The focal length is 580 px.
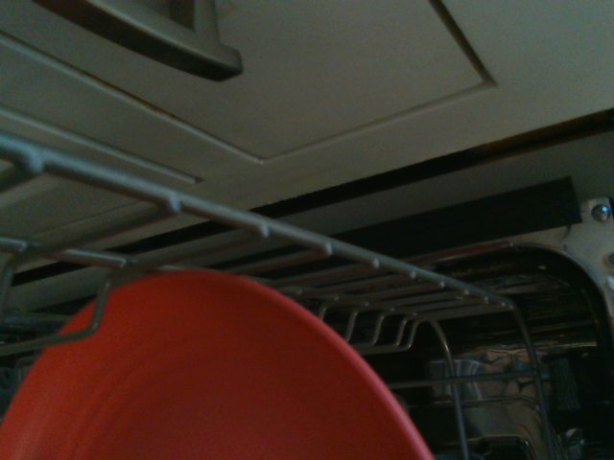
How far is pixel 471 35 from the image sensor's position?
0.703 ft

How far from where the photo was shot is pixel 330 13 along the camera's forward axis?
19.2 centimetres

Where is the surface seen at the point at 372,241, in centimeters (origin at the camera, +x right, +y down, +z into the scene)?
(4.3, 1.2, 38.3)

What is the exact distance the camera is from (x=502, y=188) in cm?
35.5

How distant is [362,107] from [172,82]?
0.084 meters

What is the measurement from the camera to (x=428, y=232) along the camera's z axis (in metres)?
0.365

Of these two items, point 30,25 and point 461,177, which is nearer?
point 30,25

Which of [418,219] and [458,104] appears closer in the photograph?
[458,104]

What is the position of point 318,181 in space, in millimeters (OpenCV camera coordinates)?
(6, -25, 343)

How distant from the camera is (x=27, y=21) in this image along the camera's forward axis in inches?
6.98

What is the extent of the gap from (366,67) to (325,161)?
93 millimetres

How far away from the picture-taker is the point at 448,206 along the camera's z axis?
36.4 cm

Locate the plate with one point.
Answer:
(192, 383)

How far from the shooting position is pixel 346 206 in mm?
399

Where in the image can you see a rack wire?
(239, 224)

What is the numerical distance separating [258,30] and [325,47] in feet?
0.089

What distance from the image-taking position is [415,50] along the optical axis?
21.9cm
